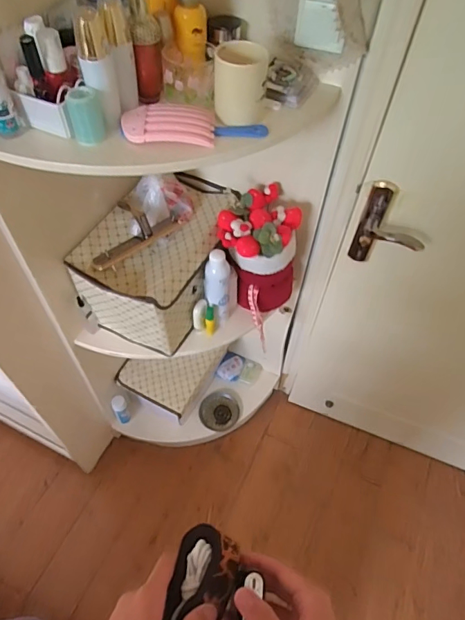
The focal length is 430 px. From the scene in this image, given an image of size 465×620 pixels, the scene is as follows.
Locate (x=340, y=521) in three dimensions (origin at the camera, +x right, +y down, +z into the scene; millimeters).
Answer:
(385, 751, 1532)

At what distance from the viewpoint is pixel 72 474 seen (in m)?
1.544

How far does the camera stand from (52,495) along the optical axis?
150.4 cm

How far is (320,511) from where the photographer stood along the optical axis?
1.549 metres

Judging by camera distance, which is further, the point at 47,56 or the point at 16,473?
the point at 16,473

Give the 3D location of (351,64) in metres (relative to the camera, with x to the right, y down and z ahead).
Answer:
(0.207, -0.425, 0.748)

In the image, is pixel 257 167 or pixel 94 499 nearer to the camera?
pixel 257 167

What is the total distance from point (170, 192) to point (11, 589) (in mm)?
1308

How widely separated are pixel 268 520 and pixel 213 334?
80.2cm

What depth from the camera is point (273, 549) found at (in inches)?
57.43

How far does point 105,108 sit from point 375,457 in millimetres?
1518

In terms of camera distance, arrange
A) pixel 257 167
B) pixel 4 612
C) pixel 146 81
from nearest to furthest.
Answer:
1. pixel 146 81
2. pixel 257 167
3. pixel 4 612

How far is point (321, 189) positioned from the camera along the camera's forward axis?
3.199 ft

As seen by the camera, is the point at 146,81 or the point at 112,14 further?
the point at 146,81

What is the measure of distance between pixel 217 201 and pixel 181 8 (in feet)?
1.430

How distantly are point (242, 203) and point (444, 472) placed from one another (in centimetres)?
134.8

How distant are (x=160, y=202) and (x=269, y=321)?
55.6cm

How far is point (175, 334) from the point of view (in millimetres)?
1029

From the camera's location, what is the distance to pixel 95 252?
958 mm

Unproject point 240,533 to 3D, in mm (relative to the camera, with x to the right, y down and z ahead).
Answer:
(27, 763, 1474)

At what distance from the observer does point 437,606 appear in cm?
138.8

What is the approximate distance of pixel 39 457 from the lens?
1.574 m

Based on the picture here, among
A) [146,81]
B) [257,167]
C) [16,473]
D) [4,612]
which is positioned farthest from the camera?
[16,473]
